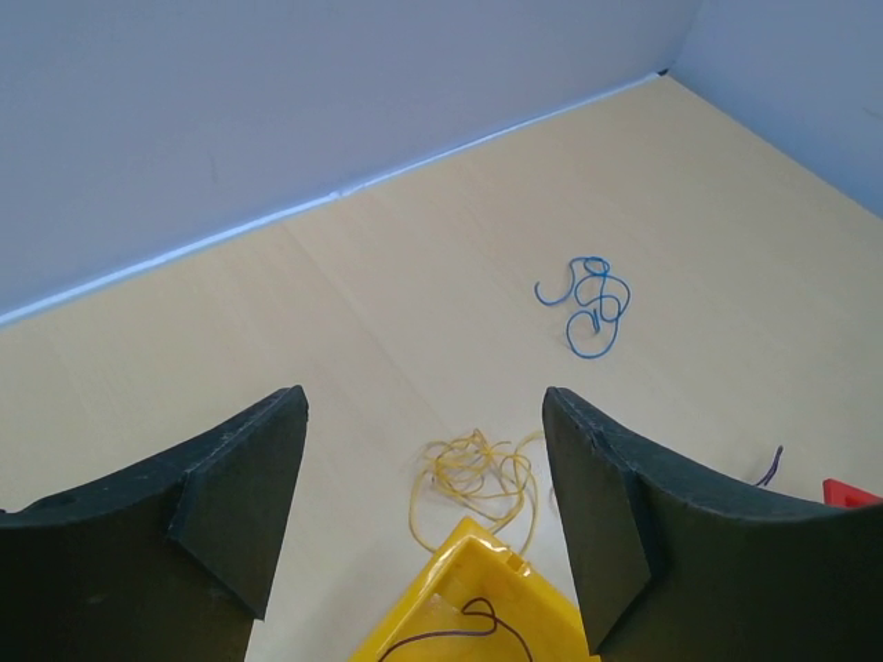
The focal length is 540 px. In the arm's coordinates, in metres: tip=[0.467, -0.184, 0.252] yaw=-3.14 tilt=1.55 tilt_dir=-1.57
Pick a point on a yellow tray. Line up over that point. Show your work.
Yellow tray: pixel (473, 566)
Where the gripper would land: (391, 595)
Offset right in the image ≈ 0.043 m
Offset up in the image ≈ 0.005 m
Image right, in the arm's axes = (cos(yaw), sin(yaw)) = (cos(-3.14), sin(-3.14)) = (-1.000, -0.002)
Image up, in the arm's axes = (-sin(yaw), cos(yaw)) = (0.002, -1.000)
Move = offset right * image right + offset up * image up = 0.043 * (-1.000, -0.002) + 0.005 * (0.002, -1.000) = (-0.043, -0.005) m
Goal = tip + move = (0.467, -0.184) + (-0.043, -0.005) = (0.424, -0.189) m
Distance to move = sqrt((-0.043)^2 + (-0.005)^2) = 0.043 m
Lined up already (within 0.02 m)? 0.043 >= 0.02, so no
